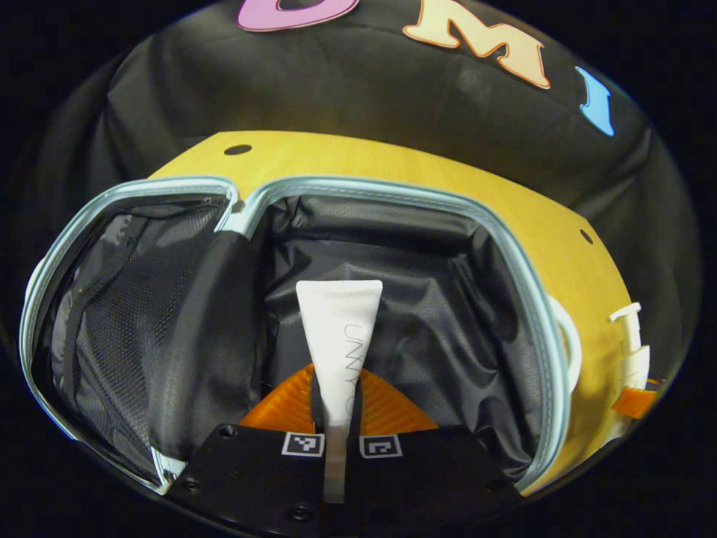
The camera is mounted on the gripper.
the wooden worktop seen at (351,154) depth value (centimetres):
40
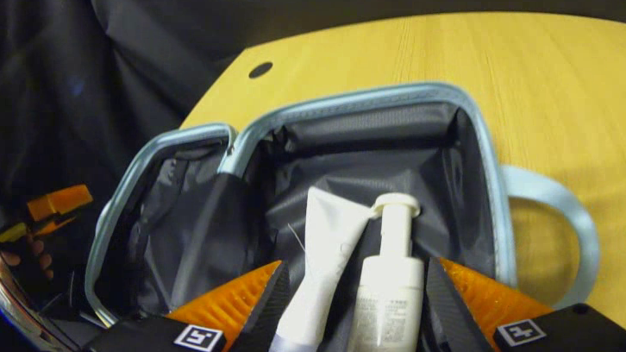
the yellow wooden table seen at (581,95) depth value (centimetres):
21
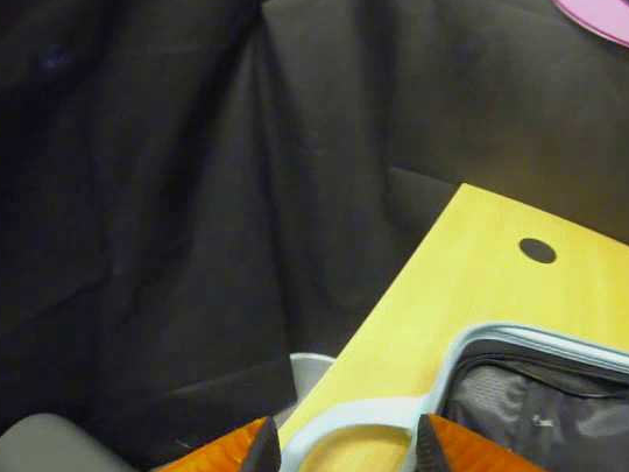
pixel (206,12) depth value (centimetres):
45
